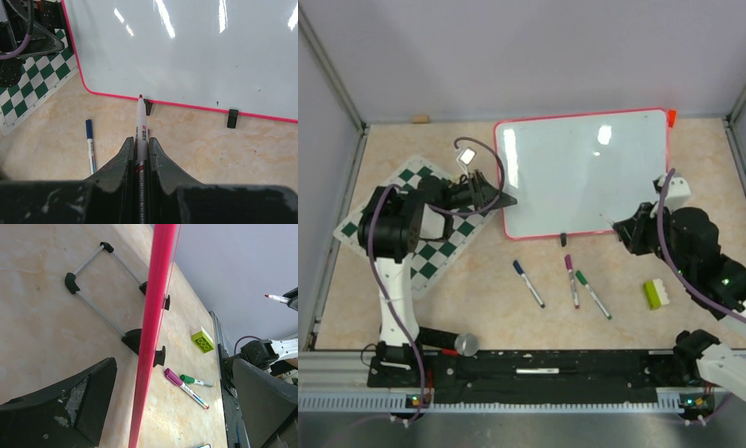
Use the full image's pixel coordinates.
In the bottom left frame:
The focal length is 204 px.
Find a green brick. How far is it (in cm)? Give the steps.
Position in the image: (203, 340)
Opposite edges: (194, 329), (211, 350)
Span in the image = √((211 - 194)² + (350 - 329)²) = 27 px
Physical span ≈ 7.4 cm
Depth = focal length · physical span / span in the image = 204 · 7.4 / 27 = 55.9 cm
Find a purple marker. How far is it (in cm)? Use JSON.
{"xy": [182, 387], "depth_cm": 35.8}
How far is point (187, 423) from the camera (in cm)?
33.3
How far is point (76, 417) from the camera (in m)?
0.089
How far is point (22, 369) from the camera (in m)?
0.159
